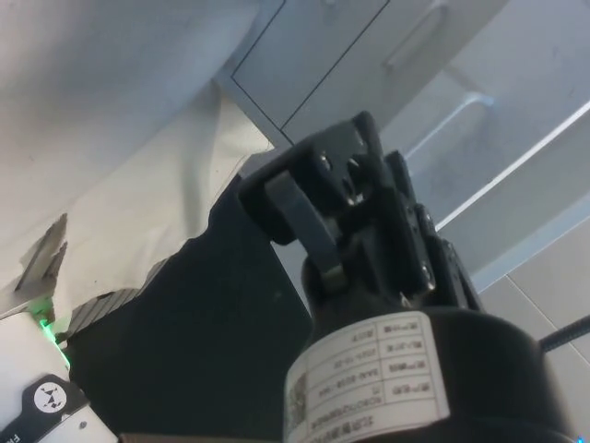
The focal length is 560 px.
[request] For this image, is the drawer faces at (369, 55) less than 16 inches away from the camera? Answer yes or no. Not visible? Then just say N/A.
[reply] No.
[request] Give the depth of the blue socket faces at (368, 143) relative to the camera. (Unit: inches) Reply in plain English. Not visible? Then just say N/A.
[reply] N/A
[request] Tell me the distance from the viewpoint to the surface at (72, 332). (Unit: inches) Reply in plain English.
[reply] The camera is separated from the surface at (72, 332) by 42.3 inches.
